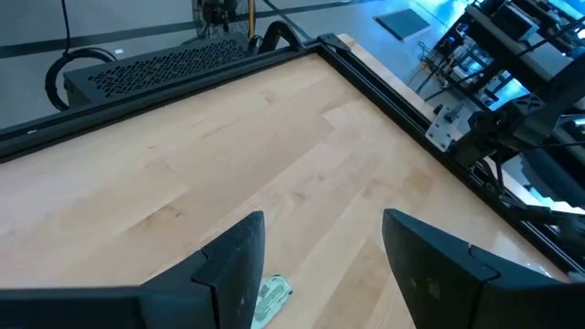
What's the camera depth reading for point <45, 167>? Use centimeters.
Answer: About 27.4 cm from the camera.
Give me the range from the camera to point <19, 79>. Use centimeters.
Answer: It's roughly 120.2 cm from the lens.
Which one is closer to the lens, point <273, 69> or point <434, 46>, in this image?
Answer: Point <273, 69> is the nearer one.
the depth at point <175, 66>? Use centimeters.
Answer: Its depth is about 82.5 cm.
